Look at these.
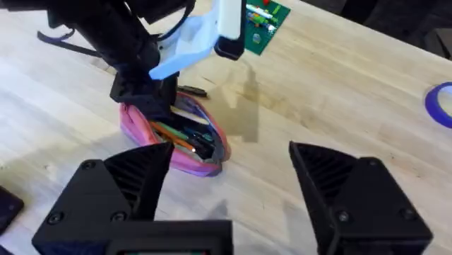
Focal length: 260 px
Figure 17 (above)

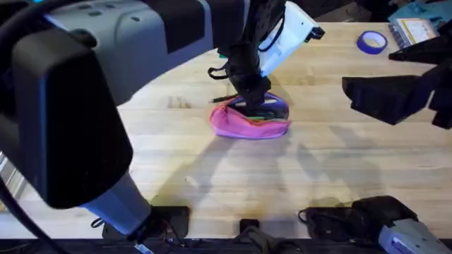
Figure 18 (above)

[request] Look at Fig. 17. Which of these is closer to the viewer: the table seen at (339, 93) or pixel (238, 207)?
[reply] pixel (238, 207)
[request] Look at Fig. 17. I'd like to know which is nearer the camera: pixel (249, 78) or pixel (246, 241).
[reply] pixel (246, 241)
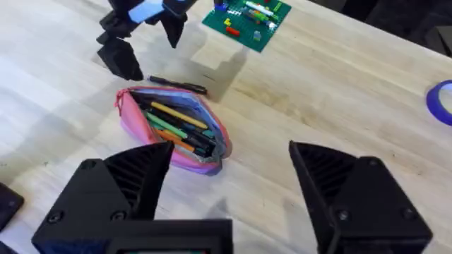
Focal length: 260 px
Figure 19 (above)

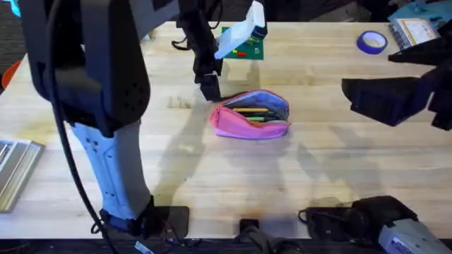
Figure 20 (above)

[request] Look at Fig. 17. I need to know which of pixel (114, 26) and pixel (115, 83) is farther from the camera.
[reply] pixel (115, 83)
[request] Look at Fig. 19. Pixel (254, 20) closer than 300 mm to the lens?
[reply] no
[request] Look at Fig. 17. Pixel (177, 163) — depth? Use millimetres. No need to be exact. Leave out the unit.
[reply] 442
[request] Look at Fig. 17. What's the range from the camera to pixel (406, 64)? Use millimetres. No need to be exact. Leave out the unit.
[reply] 587
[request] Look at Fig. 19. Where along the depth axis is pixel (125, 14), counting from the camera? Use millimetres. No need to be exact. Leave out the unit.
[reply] 392
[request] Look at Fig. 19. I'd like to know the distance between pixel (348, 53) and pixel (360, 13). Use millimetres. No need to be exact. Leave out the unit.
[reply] 1122
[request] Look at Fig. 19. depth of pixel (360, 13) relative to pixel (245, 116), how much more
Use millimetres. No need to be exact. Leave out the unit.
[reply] 955
